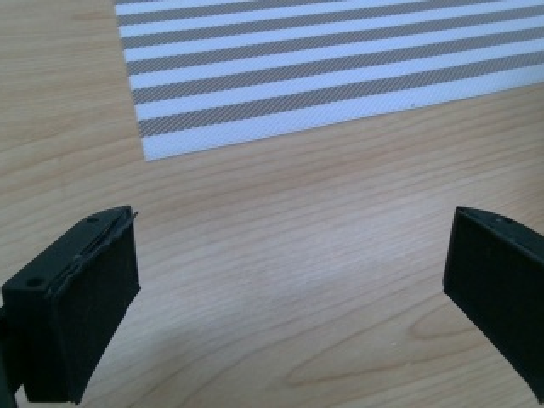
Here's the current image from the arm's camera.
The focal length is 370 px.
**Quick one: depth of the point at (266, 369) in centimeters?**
12.6

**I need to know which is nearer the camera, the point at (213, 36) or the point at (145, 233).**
point at (145, 233)

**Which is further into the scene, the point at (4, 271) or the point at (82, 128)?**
point at (82, 128)

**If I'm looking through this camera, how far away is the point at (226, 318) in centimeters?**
13.4

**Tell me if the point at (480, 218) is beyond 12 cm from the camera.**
no

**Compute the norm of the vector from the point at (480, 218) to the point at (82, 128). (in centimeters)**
16.7

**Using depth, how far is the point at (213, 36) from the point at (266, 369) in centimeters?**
18.3

